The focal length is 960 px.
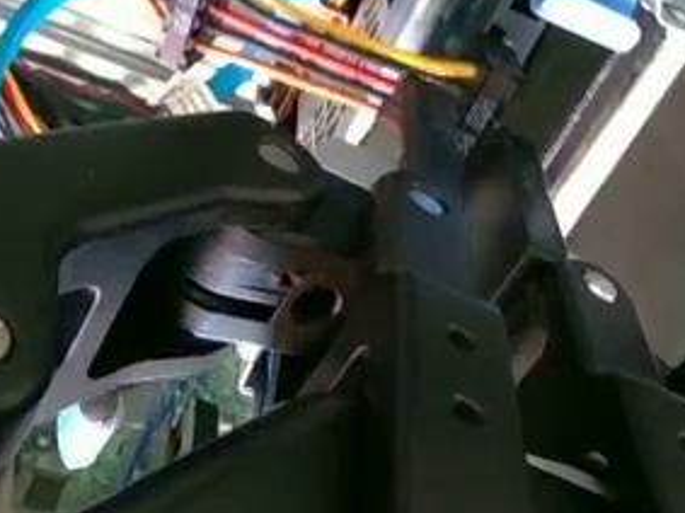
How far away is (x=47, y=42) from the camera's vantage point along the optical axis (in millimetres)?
308

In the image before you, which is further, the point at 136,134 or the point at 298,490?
the point at 136,134

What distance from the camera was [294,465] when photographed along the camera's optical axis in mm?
81

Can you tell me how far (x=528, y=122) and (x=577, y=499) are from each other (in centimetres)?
8.6

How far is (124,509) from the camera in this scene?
0.237 feet

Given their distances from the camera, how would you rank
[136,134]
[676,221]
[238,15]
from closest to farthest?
[136,134] < [238,15] < [676,221]

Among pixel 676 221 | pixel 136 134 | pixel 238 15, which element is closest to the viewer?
pixel 136 134

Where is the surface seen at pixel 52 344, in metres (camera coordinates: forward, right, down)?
(0.078, -0.023, 0.007)

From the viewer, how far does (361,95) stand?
0.511 feet

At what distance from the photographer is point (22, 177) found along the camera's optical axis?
92 millimetres

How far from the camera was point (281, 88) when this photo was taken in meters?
0.241

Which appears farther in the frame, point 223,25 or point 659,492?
point 223,25

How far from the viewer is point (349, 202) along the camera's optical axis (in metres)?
0.125

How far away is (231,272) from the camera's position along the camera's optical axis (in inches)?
4.44

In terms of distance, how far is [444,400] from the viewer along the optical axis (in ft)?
0.281

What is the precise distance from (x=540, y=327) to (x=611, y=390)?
0.021m

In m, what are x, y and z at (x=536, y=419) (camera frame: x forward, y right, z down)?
(0.113, 0.023, 0.019)

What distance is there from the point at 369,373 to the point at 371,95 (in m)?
0.072

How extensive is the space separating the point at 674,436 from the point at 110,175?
0.205 feet

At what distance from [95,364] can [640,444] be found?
0.185 feet

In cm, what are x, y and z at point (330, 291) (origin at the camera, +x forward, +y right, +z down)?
(11.9, -0.1, 0.4)

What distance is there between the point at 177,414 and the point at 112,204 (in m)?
0.273
